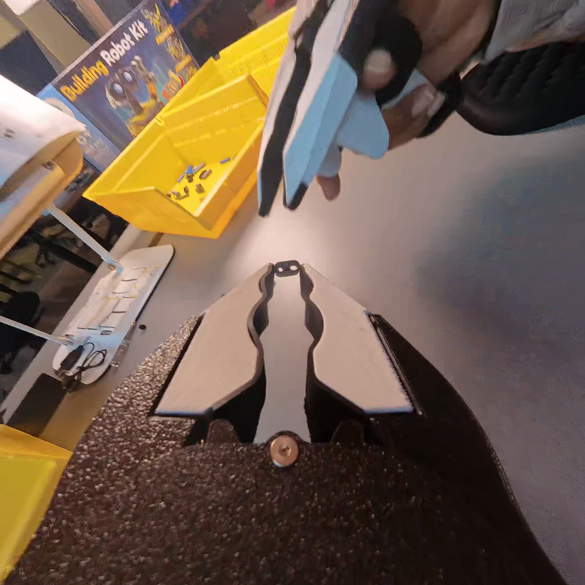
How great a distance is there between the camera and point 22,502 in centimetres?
26.2

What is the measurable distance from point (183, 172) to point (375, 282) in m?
0.533

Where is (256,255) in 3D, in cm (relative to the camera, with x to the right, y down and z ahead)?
(-4.4, -4.5, 30.2)

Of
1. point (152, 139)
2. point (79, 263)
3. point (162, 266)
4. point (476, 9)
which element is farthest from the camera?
point (79, 263)

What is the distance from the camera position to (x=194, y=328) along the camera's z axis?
89 mm

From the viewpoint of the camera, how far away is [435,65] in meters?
0.167

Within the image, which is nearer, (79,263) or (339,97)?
(339,97)

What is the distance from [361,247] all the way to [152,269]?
32.4cm

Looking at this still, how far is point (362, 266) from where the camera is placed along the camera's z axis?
0.733ft

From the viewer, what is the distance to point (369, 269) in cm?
21.8

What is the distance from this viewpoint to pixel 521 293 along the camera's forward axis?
15.8 centimetres

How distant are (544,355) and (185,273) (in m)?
0.368

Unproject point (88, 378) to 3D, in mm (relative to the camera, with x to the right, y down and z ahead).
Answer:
(-264, 112, 321)

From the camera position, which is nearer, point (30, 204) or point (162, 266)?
point (30, 204)

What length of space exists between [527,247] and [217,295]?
0.921ft

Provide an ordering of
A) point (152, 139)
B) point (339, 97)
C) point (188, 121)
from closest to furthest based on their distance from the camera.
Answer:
point (339, 97) → point (188, 121) → point (152, 139)

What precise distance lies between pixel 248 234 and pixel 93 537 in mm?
315

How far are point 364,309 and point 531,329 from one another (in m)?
0.122

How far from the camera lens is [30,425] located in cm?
33.5

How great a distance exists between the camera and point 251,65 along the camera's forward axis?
528 mm

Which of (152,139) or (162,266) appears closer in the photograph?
(162,266)

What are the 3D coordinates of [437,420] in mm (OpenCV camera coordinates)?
(36, 32, 62)

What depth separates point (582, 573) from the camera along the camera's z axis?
9.9 cm
